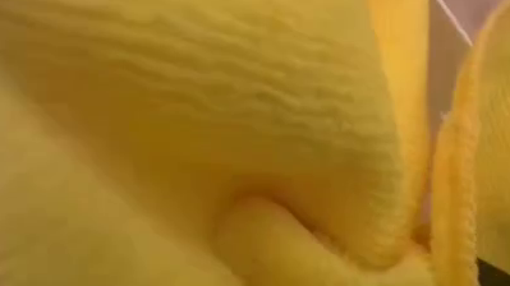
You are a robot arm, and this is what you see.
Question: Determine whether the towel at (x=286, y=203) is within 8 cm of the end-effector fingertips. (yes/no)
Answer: Yes

